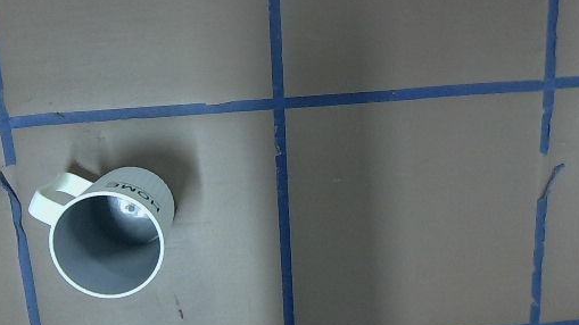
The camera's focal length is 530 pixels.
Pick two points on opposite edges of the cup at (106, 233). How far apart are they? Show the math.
True size ≈ 8.7 cm
Edge pixels: (49, 239), (169, 228)
Size in pixels = √((169 - 49)² + (239 - 228)²) = 121 px
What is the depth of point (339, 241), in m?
0.492
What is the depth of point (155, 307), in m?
0.502
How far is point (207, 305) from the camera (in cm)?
50.2
